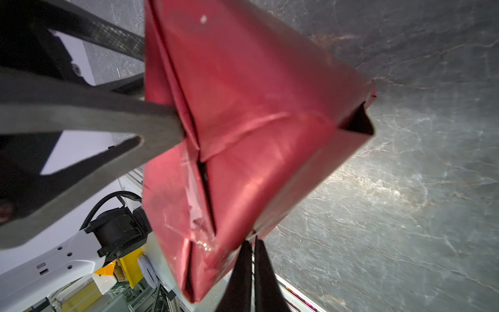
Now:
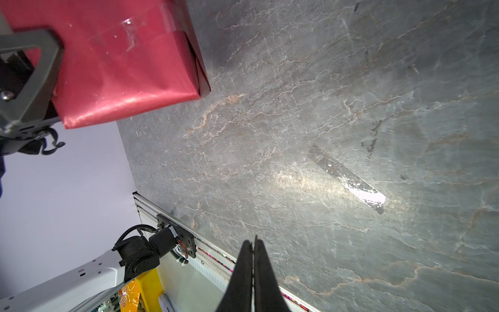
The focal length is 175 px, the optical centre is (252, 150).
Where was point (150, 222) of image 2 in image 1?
[134, 188]
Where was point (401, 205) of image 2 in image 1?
out of view
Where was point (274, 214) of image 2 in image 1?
[337, 229]
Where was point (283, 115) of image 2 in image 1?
[436, 92]
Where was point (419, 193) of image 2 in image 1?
out of view
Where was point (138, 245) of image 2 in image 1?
[122, 226]
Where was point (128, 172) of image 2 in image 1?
hidden
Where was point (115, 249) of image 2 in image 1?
[90, 230]
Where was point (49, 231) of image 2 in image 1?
out of view
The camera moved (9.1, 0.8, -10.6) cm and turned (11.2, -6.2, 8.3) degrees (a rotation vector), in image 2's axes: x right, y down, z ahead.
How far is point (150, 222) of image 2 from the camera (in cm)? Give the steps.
In image 1: (134, 188)
Lens distortion: small
Without the rotation = (134, 188) rotated by (-11.2, 6.2, -8.3) degrees = (162, 238)
Shift in y = 238 - 222 = 16 px
Pixels from centre = 238 - 150 = 88 px
Depth = (focal length * move down - pixels from centre * move ahead) / shift = (175 * 0.8 - 88 * (-10.6)) / 16 = (140 - (-932.8)) / 16 = 1072.8 / 16 = 67.0 cm
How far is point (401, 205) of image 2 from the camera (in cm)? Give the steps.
In image 1: out of view, so can't triangulate
Depth by eye: about 16.5 cm
